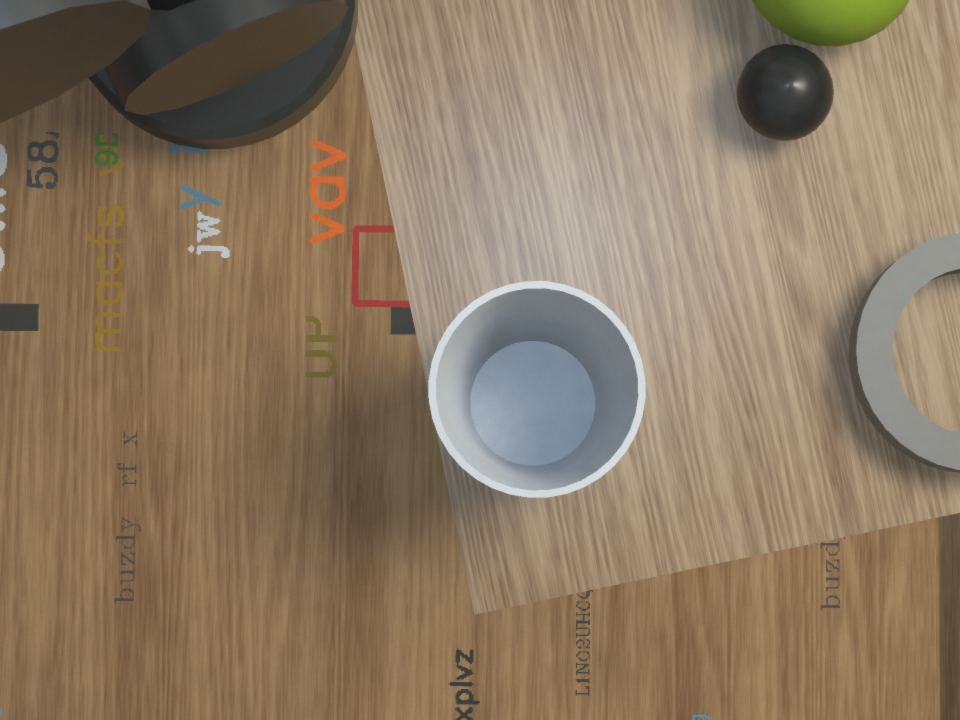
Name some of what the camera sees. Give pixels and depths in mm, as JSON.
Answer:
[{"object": "cup", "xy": [537, 389], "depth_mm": 1132}]

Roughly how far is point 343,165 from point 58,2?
1.525 ft

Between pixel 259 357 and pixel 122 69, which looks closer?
pixel 122 69

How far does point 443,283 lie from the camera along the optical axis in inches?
44.87

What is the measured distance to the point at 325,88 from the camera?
112.7 centimetres

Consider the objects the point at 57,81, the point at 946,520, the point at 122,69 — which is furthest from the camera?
the point at 946,520

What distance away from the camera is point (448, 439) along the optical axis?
3.367 ft

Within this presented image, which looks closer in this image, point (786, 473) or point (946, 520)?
point (786, 473)

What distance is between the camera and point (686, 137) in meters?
1.144

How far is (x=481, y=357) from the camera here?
3.665 feet

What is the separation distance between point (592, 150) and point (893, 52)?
147 millimetres

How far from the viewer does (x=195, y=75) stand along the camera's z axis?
100.9cm

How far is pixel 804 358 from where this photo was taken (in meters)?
1.136

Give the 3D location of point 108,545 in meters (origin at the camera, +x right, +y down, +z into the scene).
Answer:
(-0.170, 0.085, 1.132)

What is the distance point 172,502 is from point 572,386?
0.627 ft

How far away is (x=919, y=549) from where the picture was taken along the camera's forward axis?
1.130m

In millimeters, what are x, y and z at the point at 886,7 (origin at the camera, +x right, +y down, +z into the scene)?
(179, -156, 1090)

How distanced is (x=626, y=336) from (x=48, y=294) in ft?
0.931
